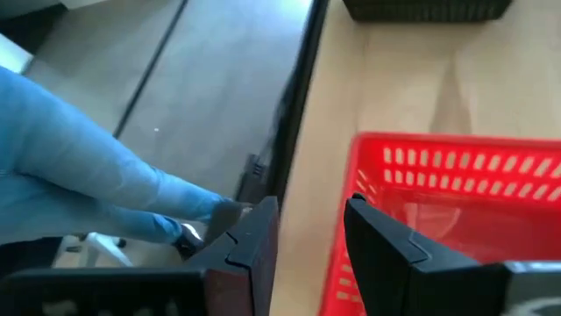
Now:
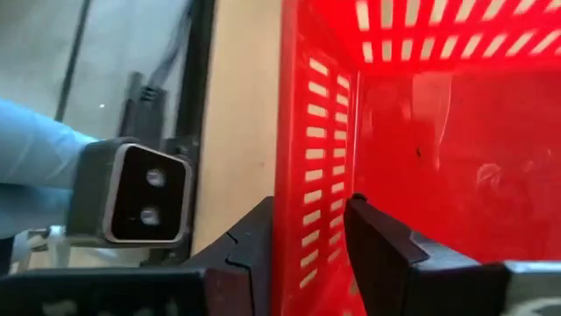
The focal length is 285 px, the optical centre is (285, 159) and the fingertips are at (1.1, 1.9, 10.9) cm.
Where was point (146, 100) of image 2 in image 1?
[255, 174]
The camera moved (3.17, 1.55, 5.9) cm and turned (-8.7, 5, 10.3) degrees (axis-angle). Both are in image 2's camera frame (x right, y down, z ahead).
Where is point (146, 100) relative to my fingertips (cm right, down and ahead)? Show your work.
In image 1: (255, 174)
Lens distortion: small
Without the rotation = (255, 174) rotated by (8.7, -5, -10.3) degrees = (229, 138)
Shift in x = 229 - 146 = 83 px
Pixels from centre = 229 - 285 = -56 px
Depth = (focal length * move right - pixels from centre * move ahead) / shift = (285 * 3.17 - (-56) * 5.9) / 83 = (903.45 - (-330.4)) / 83 = 1233.85 / 83 = 14.9 cm
Right of the camera = (x - centre x) * depth / focal length = (146 - 285) * 14.9 / 285 = -7.3 cm
Down from the camera = (y - centre y) * depth / focal length = (100 - 159) * 14.9 / 285 = -3.1 cm
From the fingertips = (right, down, depth) - fingertips = (-7.3, -3.1, 14.9) - (1.1, 1.9, 10.9) = (-8.4, -5.0, 4.0) cm
Between the fingers? no
